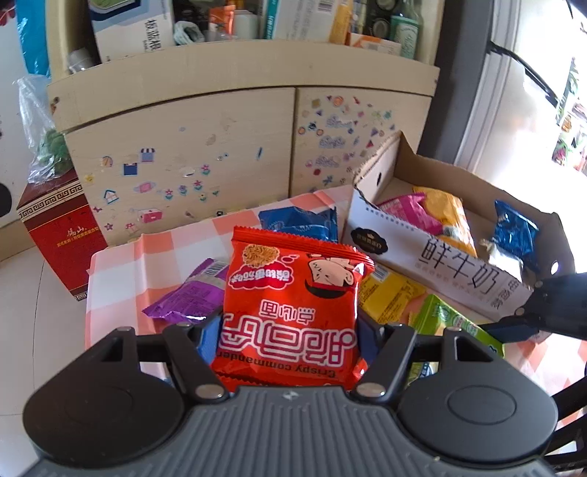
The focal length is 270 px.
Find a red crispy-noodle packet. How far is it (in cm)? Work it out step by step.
Location: (293, 304)
Edge pixels: (223, 306), (356, 327)
Span in pixels = √((356 - 223)² + (327 - 306)²) = 135 px
Actual span ≈ 6.3 cm
Distance = focal length · actual span / span in pixels = 270 · 6.3 / 135 = 12.6 cm
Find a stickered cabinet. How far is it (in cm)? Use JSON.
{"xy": [183, 146], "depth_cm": 27.0}
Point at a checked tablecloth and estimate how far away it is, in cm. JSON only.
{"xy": [121, 271], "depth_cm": 26.3}
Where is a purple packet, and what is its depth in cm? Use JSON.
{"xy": [191, 293], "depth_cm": 21.2}
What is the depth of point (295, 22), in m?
0.23
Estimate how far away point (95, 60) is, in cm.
18.3
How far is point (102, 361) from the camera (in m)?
0.06
